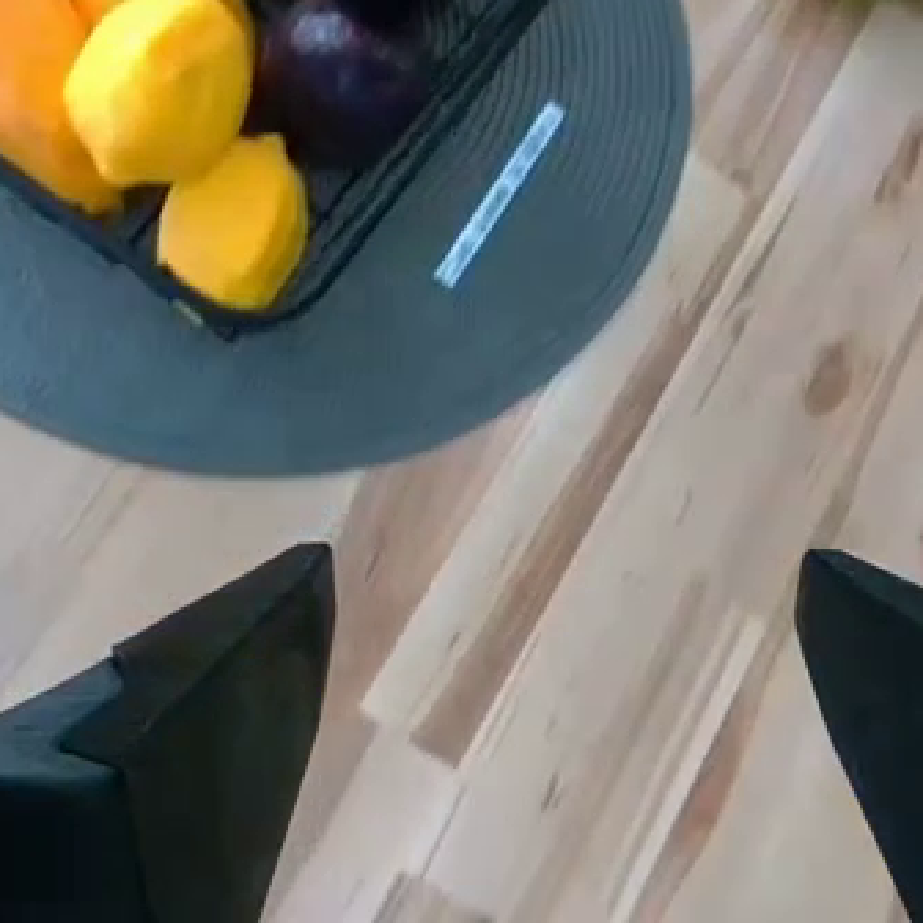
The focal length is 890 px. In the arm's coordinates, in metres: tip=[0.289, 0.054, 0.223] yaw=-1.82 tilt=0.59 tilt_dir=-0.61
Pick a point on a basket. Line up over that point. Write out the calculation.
Basket: at (493, 26)
Where the gripper would land: (387, 610)
Offset right in the picture ≈ 0.037 m
Offset up in the picture ≈ 0.248 m
Picture right, in the arm's axes = (cos(yaw), sin(yaw)) = (cos(-1.82), sin(-1.82)) = (-0.247, -0.969)
Picture up, in the arm's axes = (-sin(yaw), cos(yaw)) = (0.969, -0.247)
Move = offset right × picture right + offset up × picture up = 0.037 × (-0.247, -0.969) + 0.248 × (0.969, -0.247) = (0.231, -0.097) m
Target = tip + move = (0.289, 0.054) + (0.231, -0.097) = (0.520, -0.043) m
Distance to move = √(0.231² + (-0.097)²) = 0.251 m
Already lined up (within 0.02 m)? 0.251 ≥ 0.02, so no
